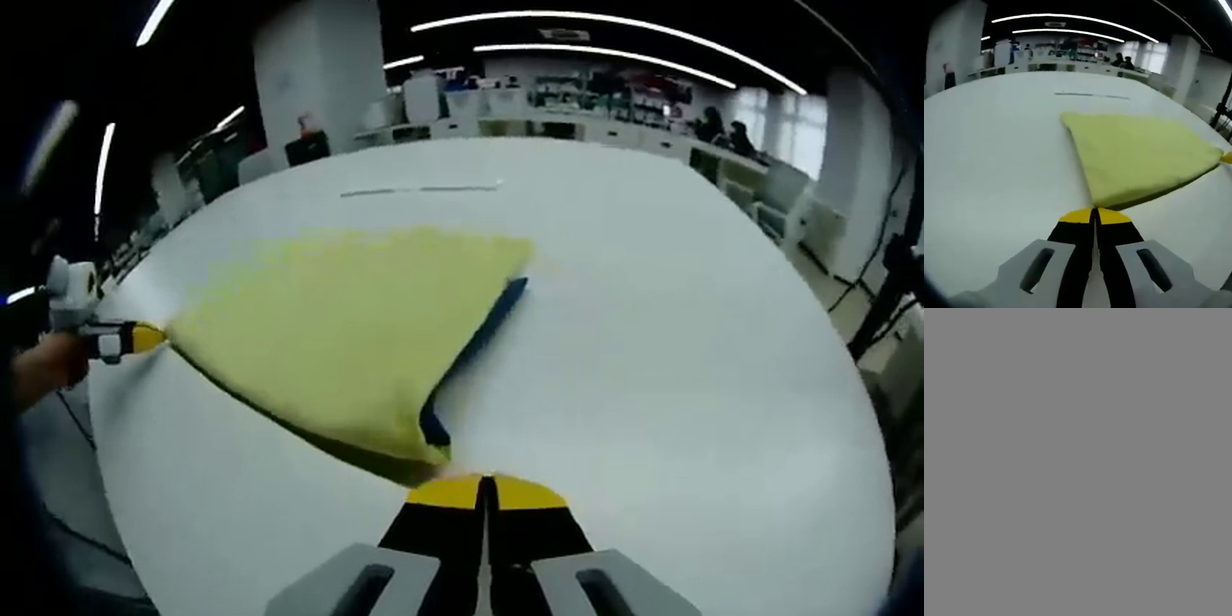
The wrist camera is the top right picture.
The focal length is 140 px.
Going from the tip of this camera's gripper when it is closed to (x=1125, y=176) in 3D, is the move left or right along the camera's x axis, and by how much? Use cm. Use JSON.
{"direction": "right", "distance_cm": 4.3}

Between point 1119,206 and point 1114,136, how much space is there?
124 millimetres

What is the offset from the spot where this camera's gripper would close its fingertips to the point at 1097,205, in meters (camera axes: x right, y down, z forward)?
(0.006, 0.002, -0.002)

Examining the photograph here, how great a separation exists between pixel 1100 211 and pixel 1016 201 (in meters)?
0.09

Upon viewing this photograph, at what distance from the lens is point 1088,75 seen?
30.01 inches

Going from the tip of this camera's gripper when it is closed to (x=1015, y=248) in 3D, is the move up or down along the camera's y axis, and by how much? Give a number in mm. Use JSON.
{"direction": "down", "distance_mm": 36}

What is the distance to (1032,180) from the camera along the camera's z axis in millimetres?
150

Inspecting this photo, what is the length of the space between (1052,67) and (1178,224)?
5.11 metres

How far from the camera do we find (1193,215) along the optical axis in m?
0.12

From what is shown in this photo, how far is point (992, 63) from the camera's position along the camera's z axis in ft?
5.21

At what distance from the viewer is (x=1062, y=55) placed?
191.81 inches

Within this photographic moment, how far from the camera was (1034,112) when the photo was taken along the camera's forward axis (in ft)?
0.94

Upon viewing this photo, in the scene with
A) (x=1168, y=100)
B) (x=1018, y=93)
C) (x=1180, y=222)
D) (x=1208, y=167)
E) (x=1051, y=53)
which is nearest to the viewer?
(x=1180, y=222)

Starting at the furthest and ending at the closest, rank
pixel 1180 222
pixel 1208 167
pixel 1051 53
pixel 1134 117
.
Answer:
1. pixel 1051 53
2. pixel 1134 117
3. pixel 1208 167
4. pixel 1180 222

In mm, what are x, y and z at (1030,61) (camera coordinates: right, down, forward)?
(-827, -1490, 1775)

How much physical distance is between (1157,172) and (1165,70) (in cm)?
495.5

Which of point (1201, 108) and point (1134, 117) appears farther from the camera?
point (1201, 108)

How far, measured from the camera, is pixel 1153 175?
154mm

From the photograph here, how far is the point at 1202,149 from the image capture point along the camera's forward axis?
8.73 inches

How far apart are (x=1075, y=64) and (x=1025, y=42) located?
488.1 cm

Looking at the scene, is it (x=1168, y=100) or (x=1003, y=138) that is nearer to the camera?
(x=1003, y=138)

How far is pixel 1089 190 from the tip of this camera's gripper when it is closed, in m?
0.02

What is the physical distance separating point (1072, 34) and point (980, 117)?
659.9 centimetres

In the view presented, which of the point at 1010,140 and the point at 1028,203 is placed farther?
the point at 1010,140

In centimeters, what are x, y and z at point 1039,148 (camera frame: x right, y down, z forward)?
(-5.6, -0.8, 19.3)

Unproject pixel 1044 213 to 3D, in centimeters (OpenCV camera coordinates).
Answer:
(-3.4, 5.7, 12.2)

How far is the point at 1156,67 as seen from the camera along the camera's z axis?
3720mm
